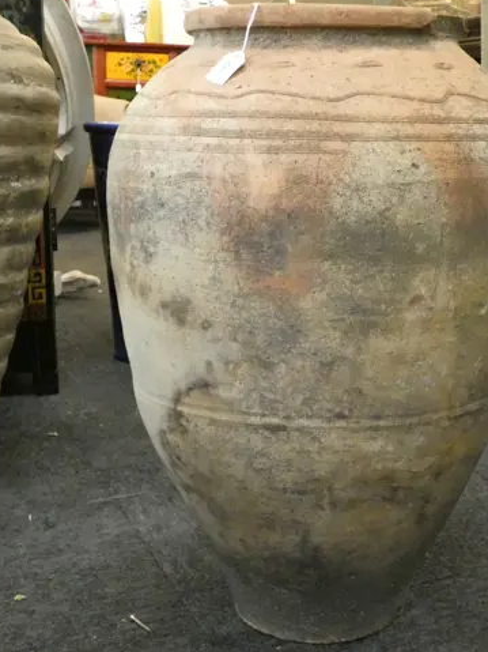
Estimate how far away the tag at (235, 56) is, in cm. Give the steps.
Endpoints: (258, 5), (207, 81)
True size ≈ 7.5 cm
Apparent size = sqrt((258 - 207)^2 + (81 - 5)^2) = 92 px
Focal length ≈ 1040 px
Distance from the camera = focal length * true size / apparent size = 1040 * 7.5 / 92 = 84.8 cm
